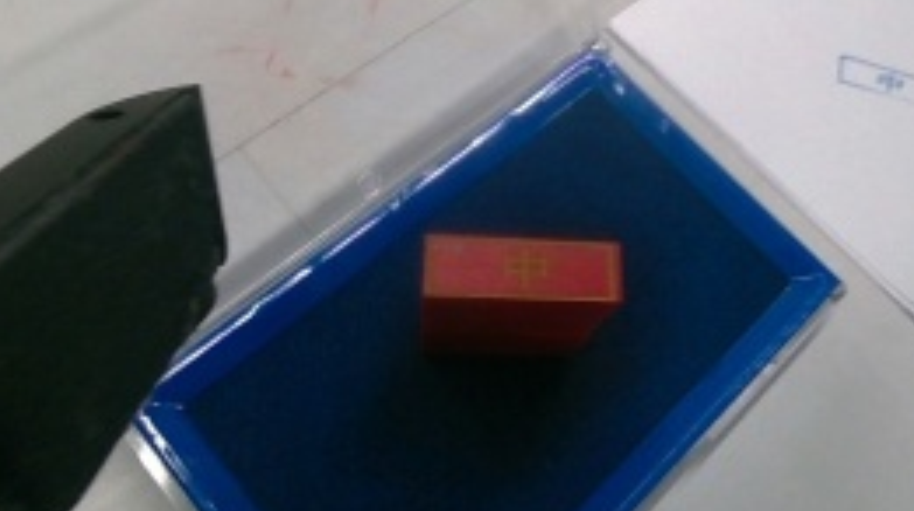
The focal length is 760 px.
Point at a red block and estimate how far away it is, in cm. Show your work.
Location: (520, 292)
Edges: (425, 294), (621, 294)
Size in pixels = 621 − 425 = 196 px
Real size ≈ 3.2 cm
Depth = focal length × real size ÷ size in pixels = 760 × 3.2 ÷ 196 = 12.4 cm
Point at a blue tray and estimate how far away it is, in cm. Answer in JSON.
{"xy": [404, 477], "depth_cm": 14.7}
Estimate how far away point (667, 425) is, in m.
0.16
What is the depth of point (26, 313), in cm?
6.0
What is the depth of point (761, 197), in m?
0.20
